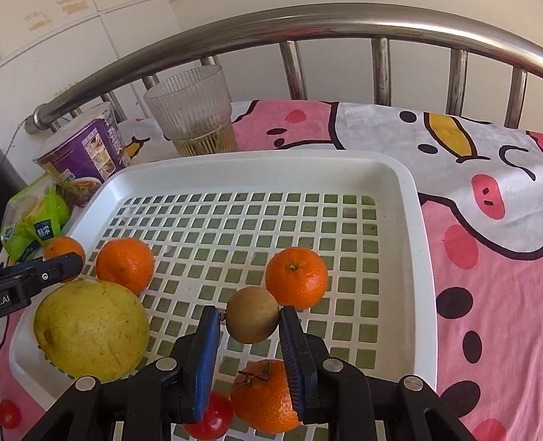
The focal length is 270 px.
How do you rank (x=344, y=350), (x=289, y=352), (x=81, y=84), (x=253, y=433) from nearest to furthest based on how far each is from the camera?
(x=289, y=352) < (x=253, y=433) < (x=344, y=350) < (x=81, y=84)

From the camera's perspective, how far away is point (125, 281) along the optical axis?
0.17 metres

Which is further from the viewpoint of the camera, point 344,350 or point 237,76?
point 237,76

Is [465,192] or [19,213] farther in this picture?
[19,213]

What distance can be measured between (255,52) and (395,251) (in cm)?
146.3

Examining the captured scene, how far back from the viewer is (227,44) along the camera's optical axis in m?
0.36

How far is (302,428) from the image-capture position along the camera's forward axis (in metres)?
0.11

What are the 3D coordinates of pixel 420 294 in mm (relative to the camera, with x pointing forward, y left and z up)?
(125, -81, -38)

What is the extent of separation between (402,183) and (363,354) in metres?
0.12

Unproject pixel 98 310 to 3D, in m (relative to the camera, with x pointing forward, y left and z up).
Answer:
(0.113, 0.090, -0.046)

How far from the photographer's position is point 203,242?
0.693 feet

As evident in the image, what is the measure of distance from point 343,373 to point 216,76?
9.98 inches

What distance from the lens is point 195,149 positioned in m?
0.27

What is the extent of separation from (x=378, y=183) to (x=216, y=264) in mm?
143

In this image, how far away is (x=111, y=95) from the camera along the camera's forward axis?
0.49 meters

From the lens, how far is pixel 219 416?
0.10 metres

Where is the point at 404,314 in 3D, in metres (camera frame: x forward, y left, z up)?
(0.128, -0.074, -0.049)

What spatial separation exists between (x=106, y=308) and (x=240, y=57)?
1537mm

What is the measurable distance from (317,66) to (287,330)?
57.23 inches

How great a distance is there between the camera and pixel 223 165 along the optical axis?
24.2 cm

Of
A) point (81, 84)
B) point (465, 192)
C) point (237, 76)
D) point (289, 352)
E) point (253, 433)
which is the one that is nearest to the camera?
point (289, 352)

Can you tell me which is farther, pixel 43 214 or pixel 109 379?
pixel 43 214

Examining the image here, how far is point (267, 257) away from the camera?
0.625 ft
